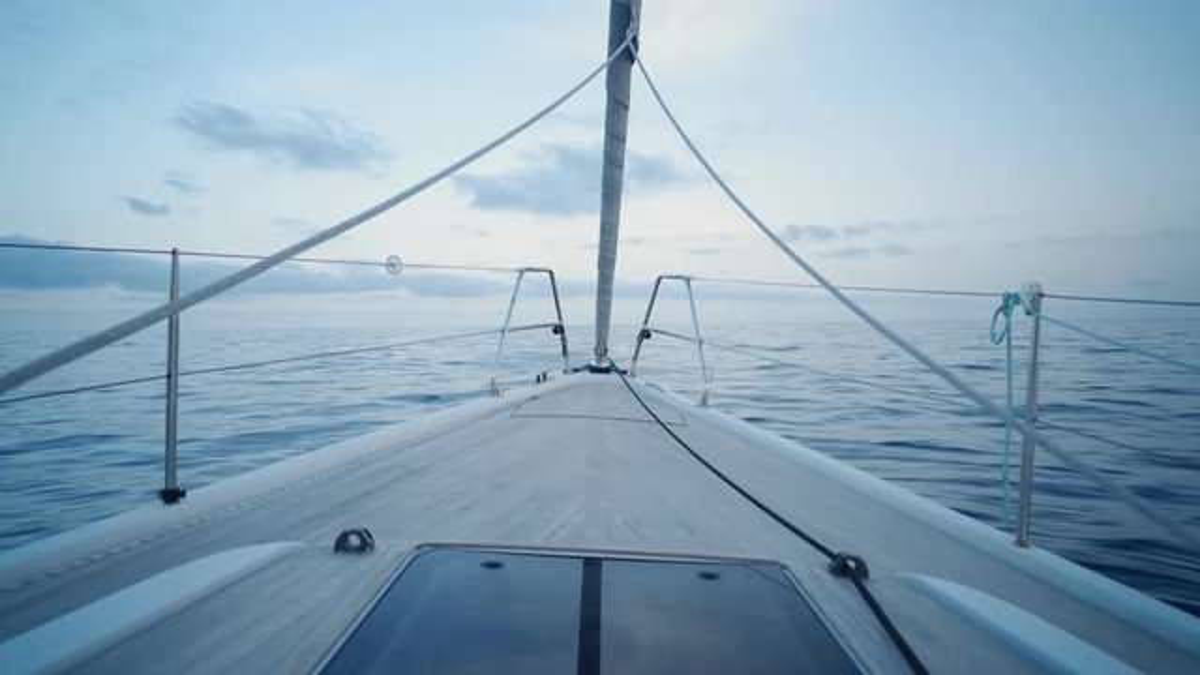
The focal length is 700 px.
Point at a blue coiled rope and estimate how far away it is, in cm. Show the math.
Location: (1007, 340)
Endpoints: (1005, 291), (1007, 525)
Size in the image = √((1007 − 1005)² + (525 − 291)²) = 234 px
Physical size ≈ 57.5 cm
Depth = focal length × physical size ÷ size in the image = 700 × 57.5 ÷ 234 = 172.0 cm
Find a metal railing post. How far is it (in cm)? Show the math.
Location: (1030, 415)
Endpoints: (1022, 546), (1035, 284)
Size in the image = √((1035 − 1022)² + (546 − 284)²) = 262 px
Physical size ≈ 59.7 cm
Depth = focal length × physical size ÷ size in the image = 700 × 59.7 ÷ 262 = 159.5 cm
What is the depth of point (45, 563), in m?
1.325
